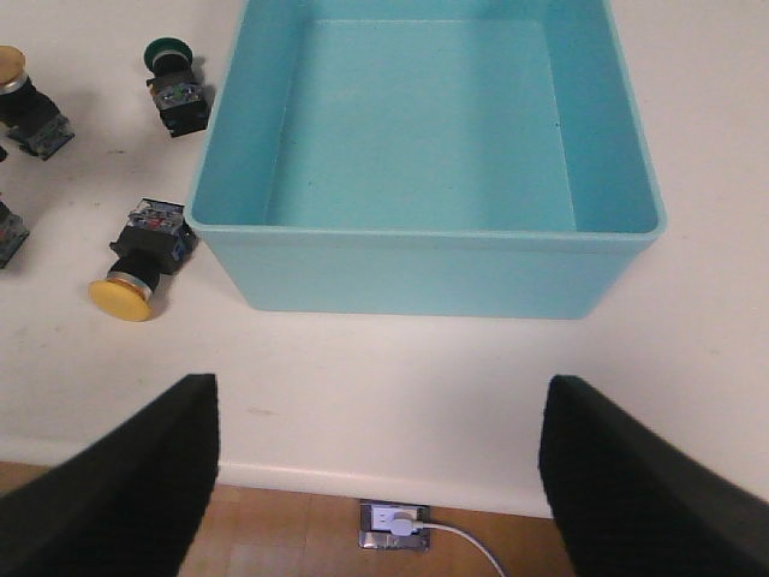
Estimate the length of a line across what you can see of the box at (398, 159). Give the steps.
Real size ≈ 23.4 cm
Endpoints: (203, 159), (648, 159)
Size in pixels = 648 - 203 = 445 px
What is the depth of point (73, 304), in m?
0.391
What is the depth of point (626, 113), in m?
0.331
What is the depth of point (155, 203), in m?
0.399
